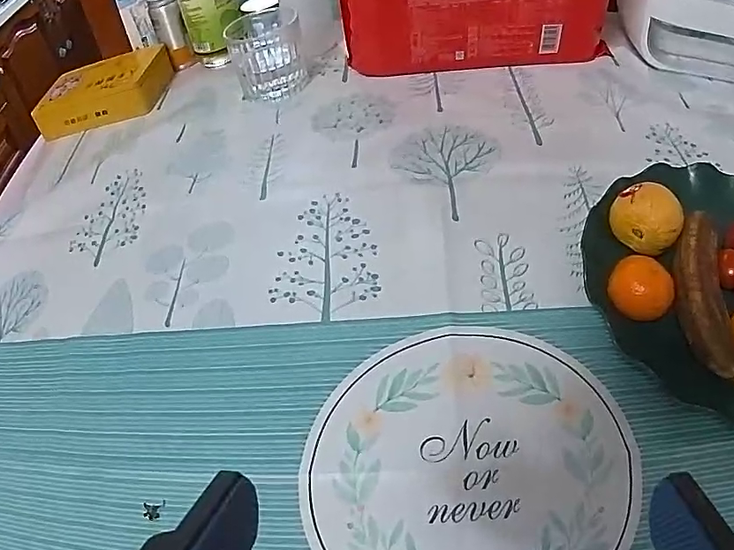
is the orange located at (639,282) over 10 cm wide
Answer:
no
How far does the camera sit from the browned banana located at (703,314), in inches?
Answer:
12.6 in
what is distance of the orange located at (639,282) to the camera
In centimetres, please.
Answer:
33.6 cm
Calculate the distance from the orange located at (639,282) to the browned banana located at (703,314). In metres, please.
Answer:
0.047 m
